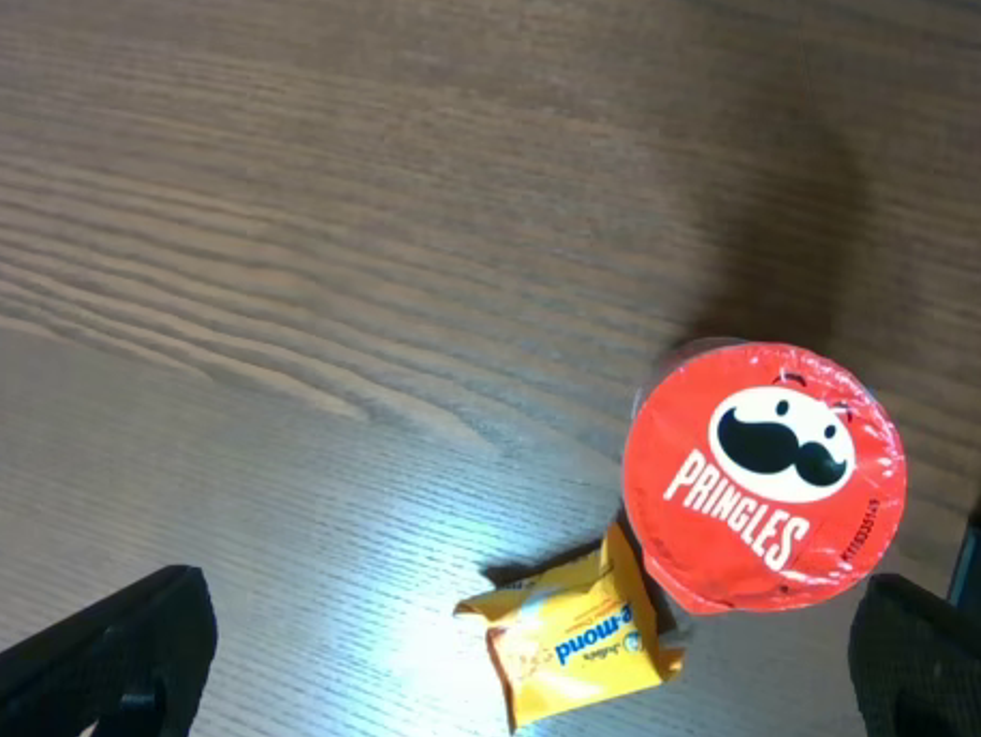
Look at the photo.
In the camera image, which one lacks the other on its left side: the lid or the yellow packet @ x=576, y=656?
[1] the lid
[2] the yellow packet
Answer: 2
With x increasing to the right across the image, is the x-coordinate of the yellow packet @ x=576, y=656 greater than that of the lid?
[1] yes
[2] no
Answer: 2
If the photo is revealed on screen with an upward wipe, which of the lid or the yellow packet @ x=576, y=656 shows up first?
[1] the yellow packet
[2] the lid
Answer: 1
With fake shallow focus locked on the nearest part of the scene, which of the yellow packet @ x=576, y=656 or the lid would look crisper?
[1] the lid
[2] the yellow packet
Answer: 1
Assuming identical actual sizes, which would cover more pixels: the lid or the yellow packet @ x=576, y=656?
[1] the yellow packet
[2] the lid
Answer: 2
